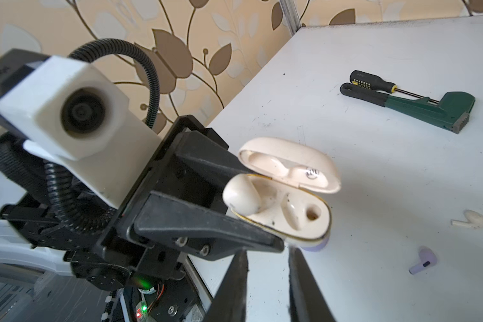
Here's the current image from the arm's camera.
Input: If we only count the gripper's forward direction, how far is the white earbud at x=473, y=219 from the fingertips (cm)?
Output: About 12.5 centimetres, forward only.
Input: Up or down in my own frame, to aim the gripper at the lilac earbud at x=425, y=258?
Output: The gripper should go down.
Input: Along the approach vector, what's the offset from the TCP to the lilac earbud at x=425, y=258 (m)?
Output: Around 0.104 metres forward.
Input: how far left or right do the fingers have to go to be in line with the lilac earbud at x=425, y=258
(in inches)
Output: Just about 7.2 inches to the right.
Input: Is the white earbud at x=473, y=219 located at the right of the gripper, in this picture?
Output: yes
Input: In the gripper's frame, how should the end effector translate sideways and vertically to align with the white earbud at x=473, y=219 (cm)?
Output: The gripper should go 24.2 centimetres to the right and 10.2 centimetres down.
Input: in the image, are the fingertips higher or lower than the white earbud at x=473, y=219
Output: The fingertips are lower in the image.
